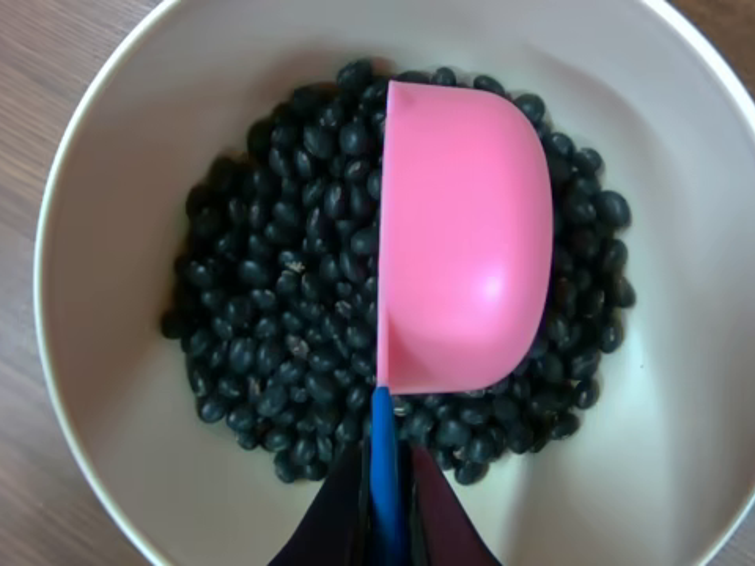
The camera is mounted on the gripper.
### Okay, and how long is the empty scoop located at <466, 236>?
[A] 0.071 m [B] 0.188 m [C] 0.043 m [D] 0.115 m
A

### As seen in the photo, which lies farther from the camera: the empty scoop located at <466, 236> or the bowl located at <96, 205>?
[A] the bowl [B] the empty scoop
A

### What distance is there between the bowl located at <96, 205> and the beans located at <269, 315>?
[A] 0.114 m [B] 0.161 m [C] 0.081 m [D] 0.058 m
D

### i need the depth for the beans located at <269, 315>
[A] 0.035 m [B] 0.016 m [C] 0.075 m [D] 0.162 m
D

